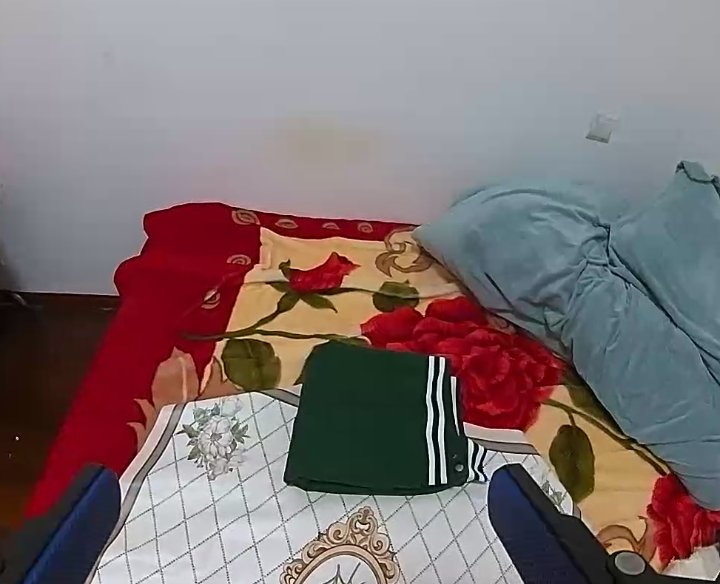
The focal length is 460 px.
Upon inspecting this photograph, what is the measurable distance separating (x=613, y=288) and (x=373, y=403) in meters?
0.641

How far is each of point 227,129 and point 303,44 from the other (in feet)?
1.050

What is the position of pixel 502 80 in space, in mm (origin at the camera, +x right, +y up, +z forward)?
(390, 567, 1064)

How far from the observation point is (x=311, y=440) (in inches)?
27.89

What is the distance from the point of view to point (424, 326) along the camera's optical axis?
107.9cm

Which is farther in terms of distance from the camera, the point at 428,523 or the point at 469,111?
the point at 469,111

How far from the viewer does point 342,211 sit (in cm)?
132.4

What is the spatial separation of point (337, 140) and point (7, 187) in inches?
45.23

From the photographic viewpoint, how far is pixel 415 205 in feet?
4.306

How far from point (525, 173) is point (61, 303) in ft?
5.667

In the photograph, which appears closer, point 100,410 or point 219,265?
point 100,410

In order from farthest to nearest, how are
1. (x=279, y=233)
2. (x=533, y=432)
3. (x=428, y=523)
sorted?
(x=279, y=233) → (x=533, y=432) → (x=428, y=523)

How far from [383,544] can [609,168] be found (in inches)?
48.37

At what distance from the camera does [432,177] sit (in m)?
1.253

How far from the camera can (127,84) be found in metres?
1.027

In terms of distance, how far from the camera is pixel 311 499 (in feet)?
2.201

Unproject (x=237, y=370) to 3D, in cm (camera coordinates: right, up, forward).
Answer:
(-25.0, -16.0, 88.2)

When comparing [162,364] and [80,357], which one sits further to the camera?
[80,357]

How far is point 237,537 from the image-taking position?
60.9 cm

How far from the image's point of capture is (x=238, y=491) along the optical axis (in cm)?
67.4

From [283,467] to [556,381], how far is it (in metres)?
0.682

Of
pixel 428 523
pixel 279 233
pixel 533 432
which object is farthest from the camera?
pixel 279 233

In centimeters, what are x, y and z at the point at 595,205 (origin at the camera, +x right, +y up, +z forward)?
(64.1, 24.5, 108.4)
